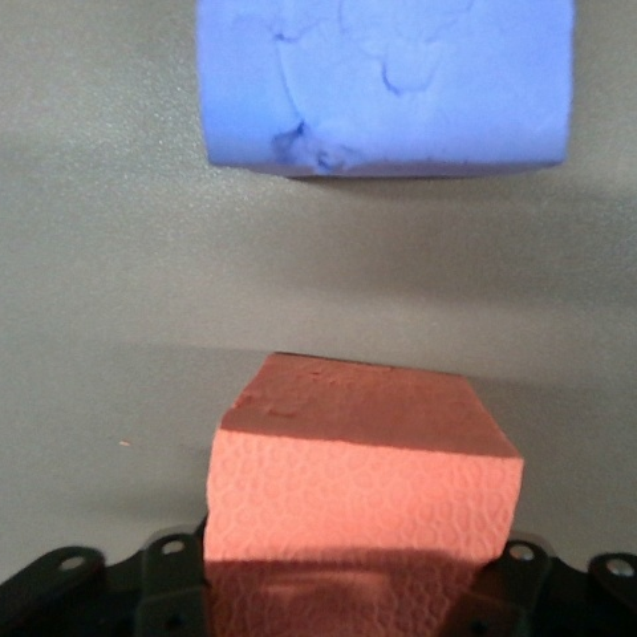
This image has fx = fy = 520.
Would the gripper have to move left or right to meet the purple-blue cube? Answer: That's right.
gap between jaw tips and the orange block? A rough figure will do. Answer: 7 centimeters from the fingertips.
From the hand camera, give the purple-blue cube's vertical offset from the gripper centerline. A rough figure will do. Answer: Looks like 11 centimeters up.
